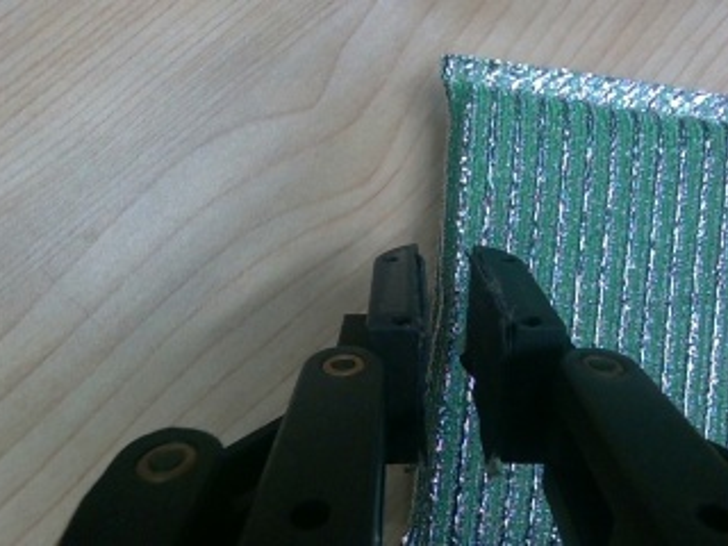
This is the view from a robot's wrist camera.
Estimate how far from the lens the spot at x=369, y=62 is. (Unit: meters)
The depth is 0.134 m.
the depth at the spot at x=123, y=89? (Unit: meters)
Maybe 0.133 m.
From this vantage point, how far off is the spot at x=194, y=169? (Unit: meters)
Somewhere near 0.133 m.
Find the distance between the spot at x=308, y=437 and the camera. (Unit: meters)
It's roughly 0.059 m from the lens.
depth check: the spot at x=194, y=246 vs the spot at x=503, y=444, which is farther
The spot at x=194, y=246 lies farther out.
